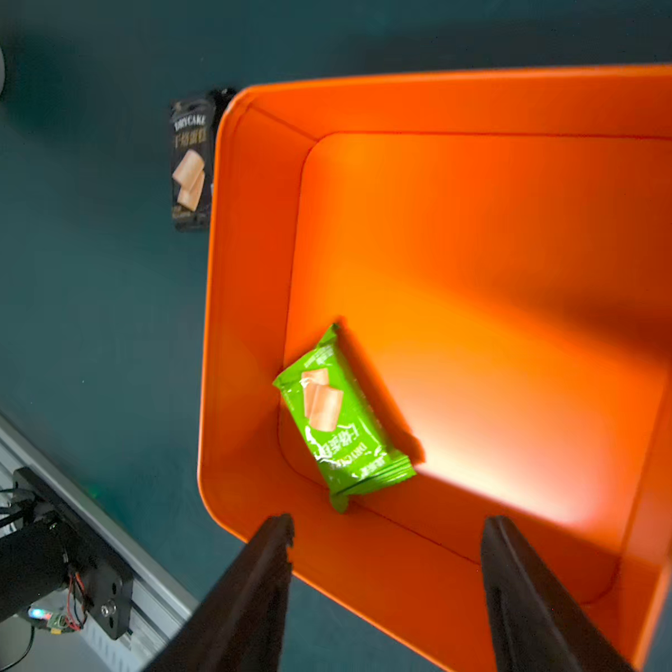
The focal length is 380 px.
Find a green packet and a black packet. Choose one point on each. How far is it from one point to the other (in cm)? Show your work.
Green packet: at (360, 463), depth ≈ 19.2 cm
Black packet: at (196, 115), depth ≈ 22.4 cm
Difference across the image ≈ 20.7 cm
Depth difference = 22.4 - 19.2 = 3.2 cm
Straight-line distance = √(difference across the image² + depth difference²) = √(20.7² + 3.2²) = 20.9 cm
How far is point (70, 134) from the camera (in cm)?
31.7
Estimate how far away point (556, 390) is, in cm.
16.2
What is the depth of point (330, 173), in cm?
20.1
